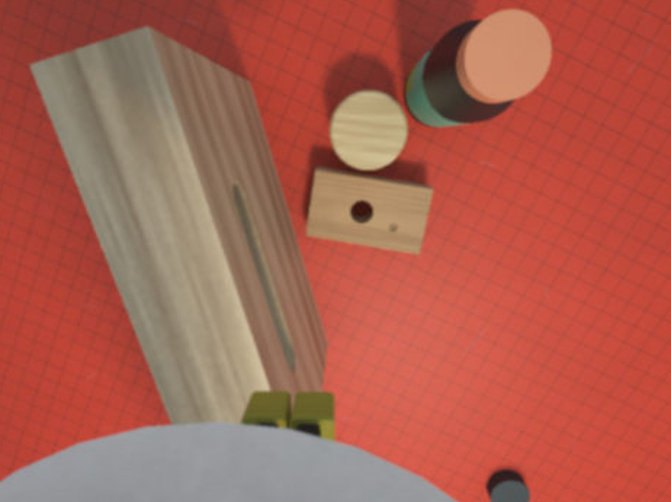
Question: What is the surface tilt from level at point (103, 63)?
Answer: 0°.

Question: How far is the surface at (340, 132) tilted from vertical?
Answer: 89°.

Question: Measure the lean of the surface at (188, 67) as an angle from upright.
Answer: 0°.

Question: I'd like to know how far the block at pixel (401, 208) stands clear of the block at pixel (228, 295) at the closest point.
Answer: 10 millimetres.

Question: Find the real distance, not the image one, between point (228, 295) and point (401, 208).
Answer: 151 millimetres.

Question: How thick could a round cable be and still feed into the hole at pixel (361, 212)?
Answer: 15 millimetres.

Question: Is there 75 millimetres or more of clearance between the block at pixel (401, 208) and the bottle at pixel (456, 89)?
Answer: No.

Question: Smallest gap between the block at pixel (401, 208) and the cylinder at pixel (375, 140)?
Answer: 5 millimetres.

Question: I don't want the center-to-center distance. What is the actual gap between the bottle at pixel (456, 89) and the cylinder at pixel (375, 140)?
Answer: 7 millimetres.

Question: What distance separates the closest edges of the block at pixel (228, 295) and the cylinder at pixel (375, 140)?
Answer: 42 millimetres.

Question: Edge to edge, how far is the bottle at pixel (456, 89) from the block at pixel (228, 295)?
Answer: 93 millimetres.

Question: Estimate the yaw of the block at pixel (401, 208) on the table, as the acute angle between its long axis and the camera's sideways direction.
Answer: 9°.

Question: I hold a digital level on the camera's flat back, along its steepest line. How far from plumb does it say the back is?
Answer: 76°.

